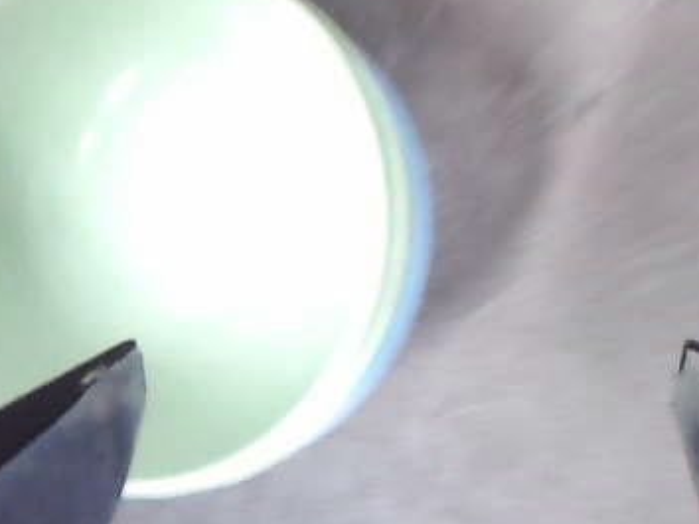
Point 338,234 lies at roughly 28.6 cm from the camera.
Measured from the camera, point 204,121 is 29.2 cm away.
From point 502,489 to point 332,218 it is 10.0 cm.
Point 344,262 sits 28.4 cm from the camera.
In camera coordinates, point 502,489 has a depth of 28.2 cm.
